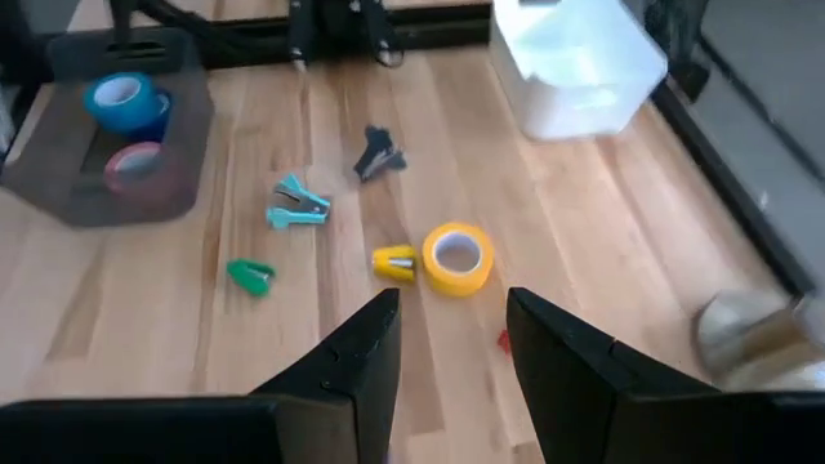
Is the yellow tape roll at 462,237 positioned to the left or right of the gripper in this frame? Use a full sentence.
Answer:
In the photo, the yellow tape roll at 462,237 is found to the right of the gripper.
How far to go forward till I'm level with the yellow tape roll at 462,237? No need to be exact. Use a full sentence.
Answer:
The fingertips would come level with the yellow tape roll at 462,237 after a forward move of 10 in.
